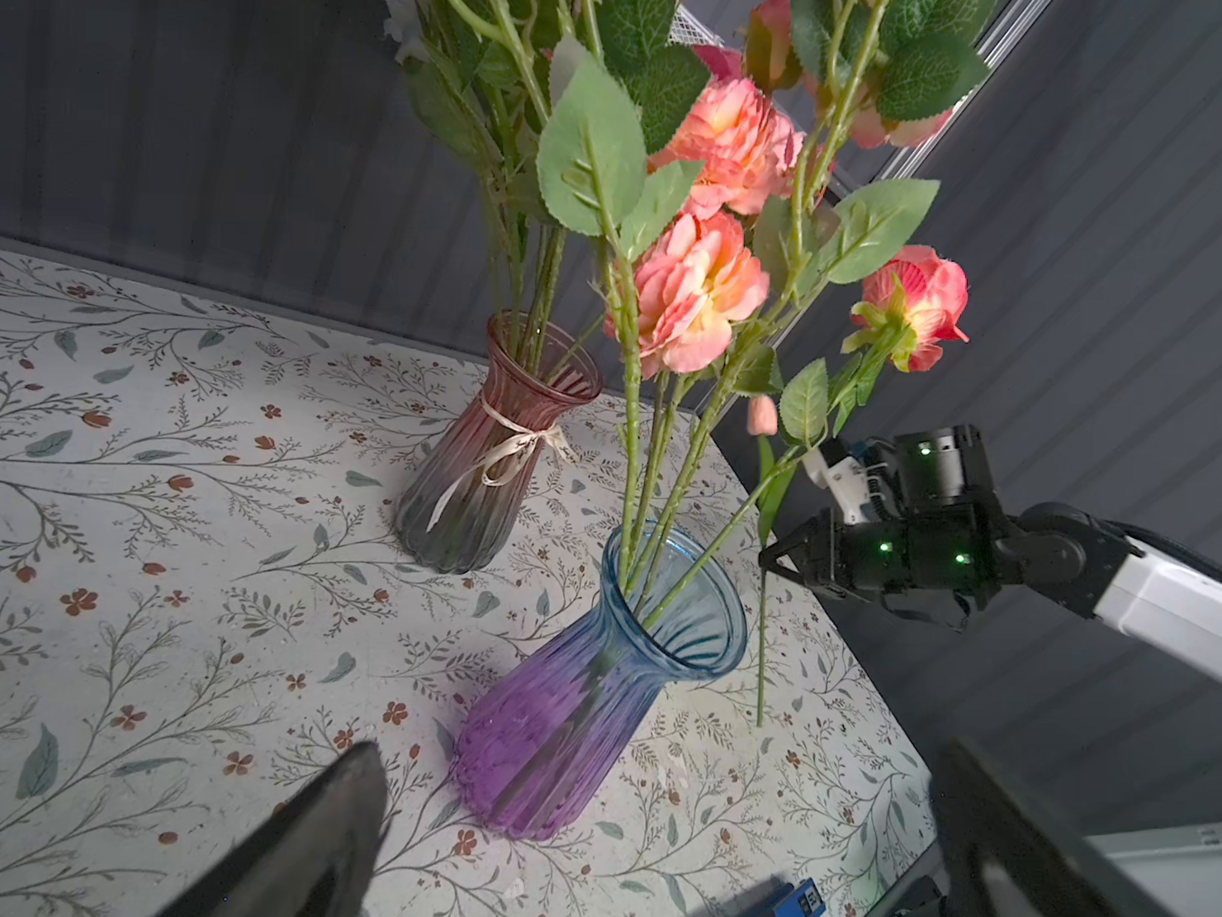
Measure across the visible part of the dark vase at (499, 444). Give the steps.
Physical size ≈ 22.4 cm
Edges: (437, 570), (558, 329)
Size in the image = √((558 - 437)² + (570 - 329)²) = 270 px
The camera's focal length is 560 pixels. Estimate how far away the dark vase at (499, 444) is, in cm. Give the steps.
Depth = focal length × physical size / size in the image = 560 × 22.4 / 270 = 46.5 cm
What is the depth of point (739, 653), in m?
0.316
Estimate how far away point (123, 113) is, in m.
0.477
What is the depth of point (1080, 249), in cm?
72.9
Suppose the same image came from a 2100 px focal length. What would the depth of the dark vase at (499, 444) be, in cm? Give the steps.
Depth = focal length × physical size / size in the image = 2100 × 22.4 / 270 = 174.2 cm
